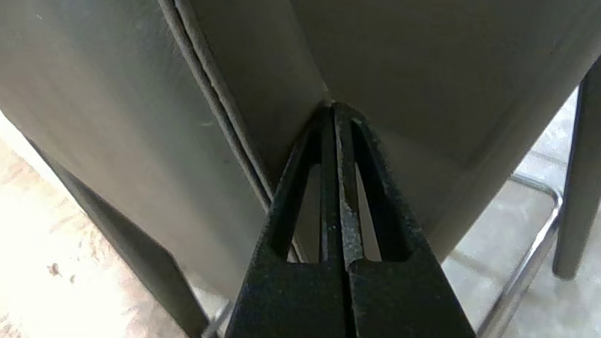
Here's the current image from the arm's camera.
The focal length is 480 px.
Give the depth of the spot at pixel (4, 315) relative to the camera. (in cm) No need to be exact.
Its depth is about 90 cm.
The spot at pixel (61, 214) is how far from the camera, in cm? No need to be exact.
About 104 cm from the camera.
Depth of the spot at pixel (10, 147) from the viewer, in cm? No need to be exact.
About 122 cm.
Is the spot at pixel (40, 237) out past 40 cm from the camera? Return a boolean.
true
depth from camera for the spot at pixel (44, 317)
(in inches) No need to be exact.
Approximately 35 in.
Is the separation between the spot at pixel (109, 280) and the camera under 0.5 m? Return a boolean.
false
